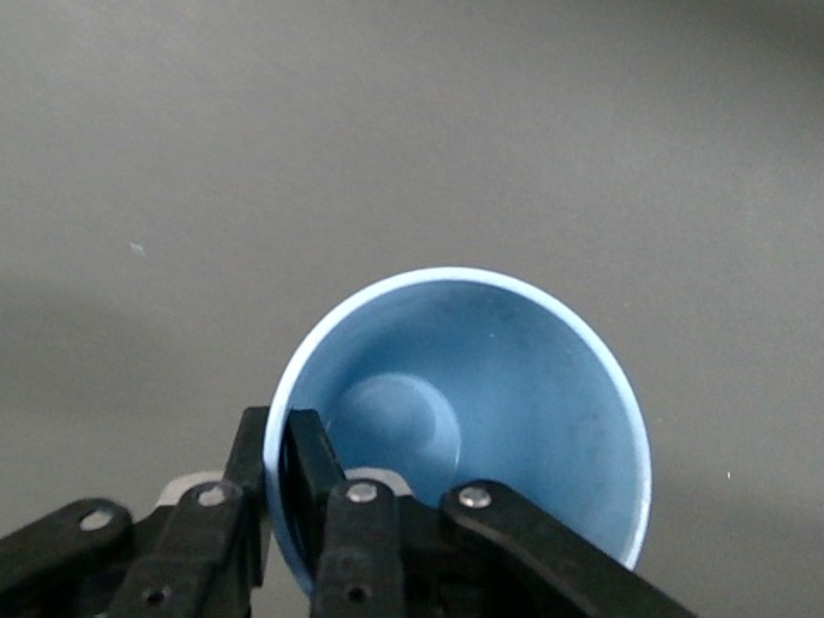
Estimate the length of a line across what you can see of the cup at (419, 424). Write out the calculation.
True size ≈ 8.1 cm
Endpoints: (266, 436), (640, 409)
Size in the image = √((640 − 266)² + (436 − 409)²) = 375 px
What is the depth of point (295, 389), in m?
0.15
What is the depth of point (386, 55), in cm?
44.3
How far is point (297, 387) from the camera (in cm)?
15.1
